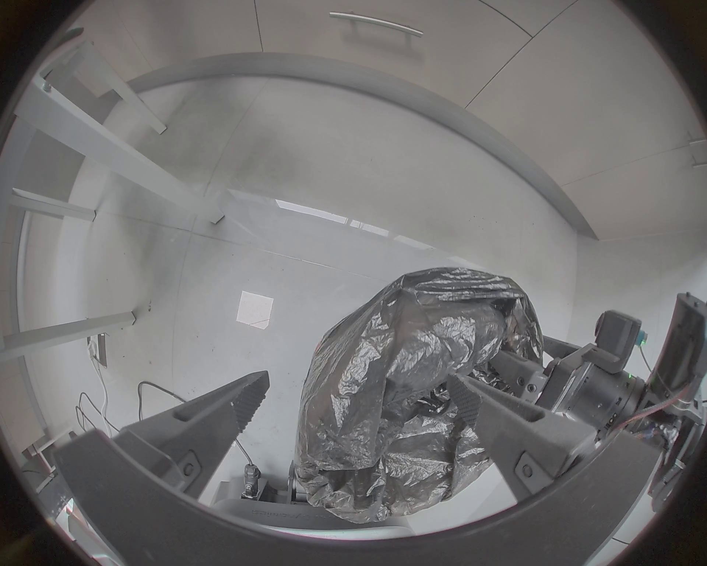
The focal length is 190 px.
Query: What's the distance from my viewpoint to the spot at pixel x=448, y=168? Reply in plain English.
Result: Along the camera's viewing axis, the spot at pixel x=448, y=168 is 0.40 m out.
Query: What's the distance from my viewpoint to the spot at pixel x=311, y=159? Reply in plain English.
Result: Along the camera's viewing axis, the spot at pixel x=311, y=159 is 0.35 m out.
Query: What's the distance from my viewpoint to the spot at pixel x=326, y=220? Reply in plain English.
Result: Along the camera's viewing axis, the spot at pixel x=326, y=220 is 0.36 m out.
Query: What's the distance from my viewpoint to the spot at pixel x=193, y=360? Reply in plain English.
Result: Along the camera's viewing axis, the spot at pixel x=193, y=360 is 0.31 m out.
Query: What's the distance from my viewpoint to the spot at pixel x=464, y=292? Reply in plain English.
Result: Along the camera's viewing axis, the spot at pixel x=464, y=292 is 0.12 m out.
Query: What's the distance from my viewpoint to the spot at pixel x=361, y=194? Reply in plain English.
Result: Along the camera's viewing axis, the spot at pixel x=361, y=194 is 0.37 m out.
